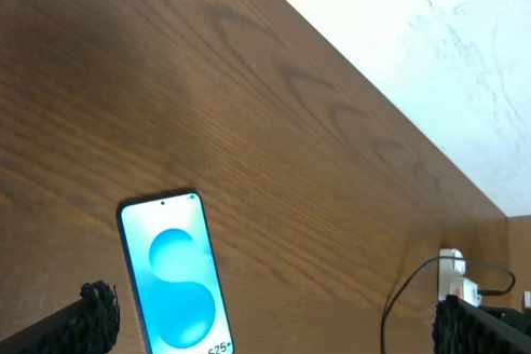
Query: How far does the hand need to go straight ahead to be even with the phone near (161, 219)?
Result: Roughly 7.2 in ahead of the tips.
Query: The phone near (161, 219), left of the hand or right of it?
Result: It's left for the phone near (161, 219).
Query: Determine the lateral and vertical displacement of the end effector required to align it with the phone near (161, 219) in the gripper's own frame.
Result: Shift 3.8 in left and 3.1 in down.
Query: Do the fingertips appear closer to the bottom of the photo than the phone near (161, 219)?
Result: Yes.
